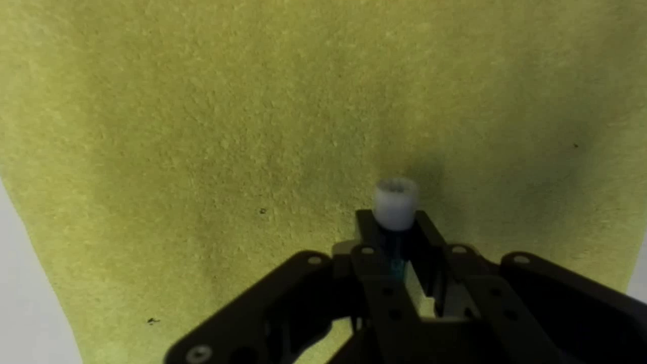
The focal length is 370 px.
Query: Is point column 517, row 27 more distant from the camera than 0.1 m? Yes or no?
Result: Yes.
